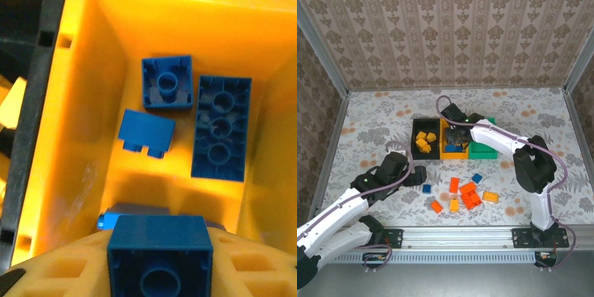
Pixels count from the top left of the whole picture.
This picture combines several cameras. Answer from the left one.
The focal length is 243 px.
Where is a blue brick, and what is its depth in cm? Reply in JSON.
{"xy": [160, 250], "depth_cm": 7.2}
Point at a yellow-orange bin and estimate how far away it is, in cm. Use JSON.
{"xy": [271, 123], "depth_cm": 13.7}
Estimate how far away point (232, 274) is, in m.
0.059
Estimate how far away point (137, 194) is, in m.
0.174
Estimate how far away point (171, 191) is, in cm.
17.2
